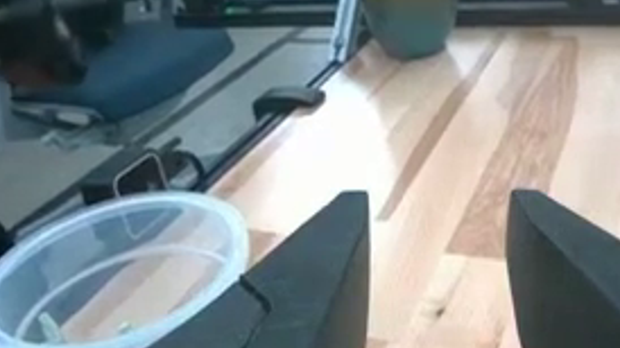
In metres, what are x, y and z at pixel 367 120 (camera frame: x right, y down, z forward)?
(0.048, -0.044, 0.593)

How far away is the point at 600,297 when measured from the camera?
70 mm

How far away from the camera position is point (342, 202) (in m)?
0.100

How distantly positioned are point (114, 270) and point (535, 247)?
28.5cm

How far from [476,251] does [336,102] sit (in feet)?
0.842

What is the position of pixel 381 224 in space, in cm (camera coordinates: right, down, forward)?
(4.5, 3.1, 45.7)

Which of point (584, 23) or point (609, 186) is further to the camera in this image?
point (584, 23)

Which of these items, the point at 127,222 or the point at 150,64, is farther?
the point at 150,64

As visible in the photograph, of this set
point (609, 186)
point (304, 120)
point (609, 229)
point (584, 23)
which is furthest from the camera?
point (584, 23)

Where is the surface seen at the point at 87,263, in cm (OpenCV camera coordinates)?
(-9.9, 3.9, 34.4)

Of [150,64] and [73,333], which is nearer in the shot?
[73,333]

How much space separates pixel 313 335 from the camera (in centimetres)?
6.6

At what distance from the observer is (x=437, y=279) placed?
401 millimetres

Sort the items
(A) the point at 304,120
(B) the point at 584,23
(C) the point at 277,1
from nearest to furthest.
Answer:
1. (A) the point at 304,120
2. (B) the point at 584,23
3. (C) the point at 277,1

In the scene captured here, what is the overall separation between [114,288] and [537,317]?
0.936ft

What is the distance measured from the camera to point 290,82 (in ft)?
2.322

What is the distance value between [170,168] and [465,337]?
0.782ft

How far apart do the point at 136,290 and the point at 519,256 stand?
27.7cm

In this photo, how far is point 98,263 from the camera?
1.135 ft

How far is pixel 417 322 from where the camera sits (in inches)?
14.68

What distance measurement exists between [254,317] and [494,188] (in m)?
0.419

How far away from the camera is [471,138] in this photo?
1.756 ft

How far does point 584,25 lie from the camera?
71.8cm
